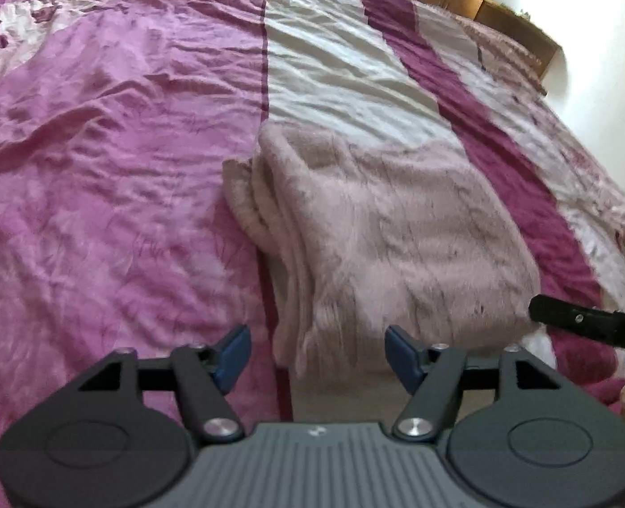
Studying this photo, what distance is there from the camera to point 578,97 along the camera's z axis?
147.8 cm

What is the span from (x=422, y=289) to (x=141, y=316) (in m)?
0.18

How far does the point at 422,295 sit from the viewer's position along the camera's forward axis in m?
0.20

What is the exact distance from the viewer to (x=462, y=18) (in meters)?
0.89

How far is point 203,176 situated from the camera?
284 millimetres

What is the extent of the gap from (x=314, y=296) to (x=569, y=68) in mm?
2551

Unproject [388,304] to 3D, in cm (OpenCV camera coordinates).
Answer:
(4.4, 2.9, 18.6)

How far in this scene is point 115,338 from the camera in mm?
174

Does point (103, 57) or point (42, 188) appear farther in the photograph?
point (103, 57)

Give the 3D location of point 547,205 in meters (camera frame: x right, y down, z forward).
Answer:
(0.380, -0.077, 0.434)

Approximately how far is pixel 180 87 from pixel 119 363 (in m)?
0.38

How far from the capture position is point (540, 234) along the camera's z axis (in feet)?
1.26

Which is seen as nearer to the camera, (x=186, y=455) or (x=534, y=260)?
(x=186, y=455)

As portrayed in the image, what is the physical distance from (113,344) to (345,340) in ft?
0.46

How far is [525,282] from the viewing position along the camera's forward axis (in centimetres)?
21.1

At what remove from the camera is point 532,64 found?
97.0cm

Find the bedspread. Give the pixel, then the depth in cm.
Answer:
(103, 163), 24.9 cm

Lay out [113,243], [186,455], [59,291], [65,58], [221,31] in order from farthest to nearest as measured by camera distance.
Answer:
1. [221,31]
2. [65,58]
3. [113,243]
4. [59,291]
5. [186,455]

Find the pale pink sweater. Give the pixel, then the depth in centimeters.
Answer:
[384, 239], 22.5 centimeters
